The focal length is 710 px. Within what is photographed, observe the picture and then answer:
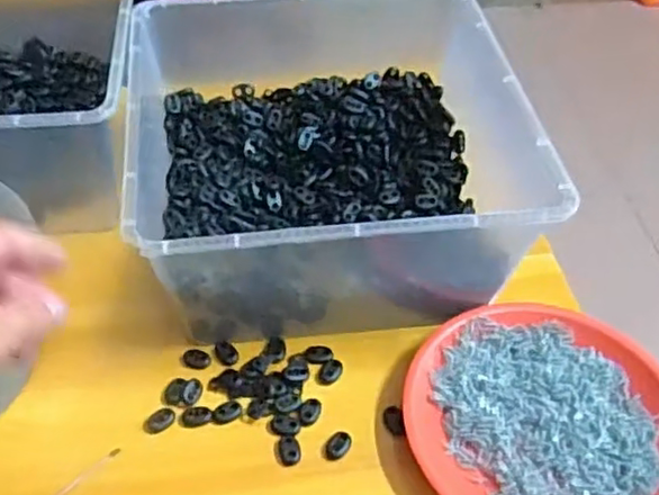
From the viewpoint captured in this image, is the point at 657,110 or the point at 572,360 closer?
the point at 572,360

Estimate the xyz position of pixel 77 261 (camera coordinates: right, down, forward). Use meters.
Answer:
(-0.208, 0.012, 0.573)

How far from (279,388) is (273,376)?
0.038ft

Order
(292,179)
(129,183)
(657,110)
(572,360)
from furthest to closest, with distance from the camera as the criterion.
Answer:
(657,110) > (292,179) > (572,360) > (129,183)

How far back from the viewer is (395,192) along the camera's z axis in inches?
24.69

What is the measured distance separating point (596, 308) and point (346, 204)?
0.921m

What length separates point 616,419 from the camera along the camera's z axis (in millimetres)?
520

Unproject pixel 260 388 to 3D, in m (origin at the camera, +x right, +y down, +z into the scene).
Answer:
(-0.053, 0.107, 0.532)

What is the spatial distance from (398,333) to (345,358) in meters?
0.051

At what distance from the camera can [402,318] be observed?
1.916 feet

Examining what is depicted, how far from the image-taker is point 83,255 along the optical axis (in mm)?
577

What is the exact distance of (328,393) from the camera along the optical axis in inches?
21.12

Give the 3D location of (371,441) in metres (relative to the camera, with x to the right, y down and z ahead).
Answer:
(0.030, 0.140, 0.513)

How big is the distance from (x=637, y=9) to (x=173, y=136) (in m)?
1.676

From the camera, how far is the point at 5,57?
765 mm

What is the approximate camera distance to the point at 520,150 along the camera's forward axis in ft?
1.781

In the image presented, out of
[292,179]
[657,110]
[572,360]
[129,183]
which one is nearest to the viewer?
[129,183]

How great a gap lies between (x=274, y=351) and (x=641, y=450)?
269 millimetres

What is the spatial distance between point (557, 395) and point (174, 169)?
36.6 cm

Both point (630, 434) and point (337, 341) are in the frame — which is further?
point (337, 341)

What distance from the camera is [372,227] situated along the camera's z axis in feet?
1.513

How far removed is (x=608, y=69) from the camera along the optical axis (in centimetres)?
199.7

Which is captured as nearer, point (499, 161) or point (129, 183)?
point (129, 183)
